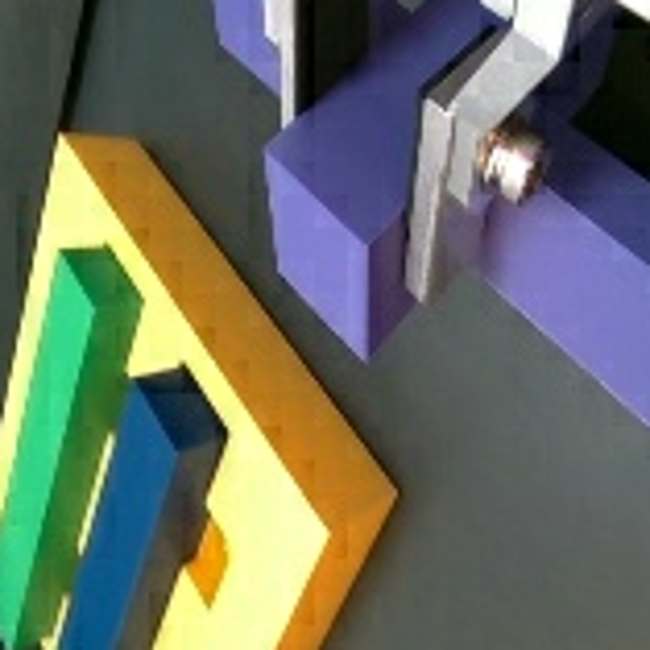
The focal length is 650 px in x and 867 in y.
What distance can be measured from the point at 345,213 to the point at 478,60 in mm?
36

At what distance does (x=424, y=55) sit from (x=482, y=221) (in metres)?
0.037

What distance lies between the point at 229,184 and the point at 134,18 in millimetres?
113

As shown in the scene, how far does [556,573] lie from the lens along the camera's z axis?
252mm

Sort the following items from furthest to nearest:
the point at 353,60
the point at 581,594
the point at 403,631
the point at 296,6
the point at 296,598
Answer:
the point at 403,631 → the point at 296,598 → the point at 581,594 → the point at 353,60 → the point at 296,6

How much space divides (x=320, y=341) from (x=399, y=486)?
66mm

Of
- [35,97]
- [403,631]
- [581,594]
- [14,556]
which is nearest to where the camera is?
[581,594]

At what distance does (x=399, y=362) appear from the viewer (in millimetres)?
292

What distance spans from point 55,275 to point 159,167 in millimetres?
95

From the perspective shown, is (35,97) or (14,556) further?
(35,97)

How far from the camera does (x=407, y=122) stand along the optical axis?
0.503 ft

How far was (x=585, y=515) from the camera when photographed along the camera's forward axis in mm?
244

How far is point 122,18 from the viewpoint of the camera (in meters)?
0.404

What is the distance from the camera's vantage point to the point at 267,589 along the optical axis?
28.0cm

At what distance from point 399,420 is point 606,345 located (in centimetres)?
15.6

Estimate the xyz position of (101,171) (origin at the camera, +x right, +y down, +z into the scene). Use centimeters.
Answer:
(-12.1, -6.2, 35.2)

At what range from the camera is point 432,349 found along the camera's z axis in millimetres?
281

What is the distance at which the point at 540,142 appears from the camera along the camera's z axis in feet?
0.390

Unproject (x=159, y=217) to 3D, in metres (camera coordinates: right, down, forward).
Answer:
(-0.089, -0.043, 0.351)

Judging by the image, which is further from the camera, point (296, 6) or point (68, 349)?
point (68, 349)

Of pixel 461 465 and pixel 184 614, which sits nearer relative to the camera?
pixel 461 465

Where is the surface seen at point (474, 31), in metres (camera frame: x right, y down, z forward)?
(0.039, -0.058, 0.169)

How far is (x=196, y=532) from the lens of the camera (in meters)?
0.313
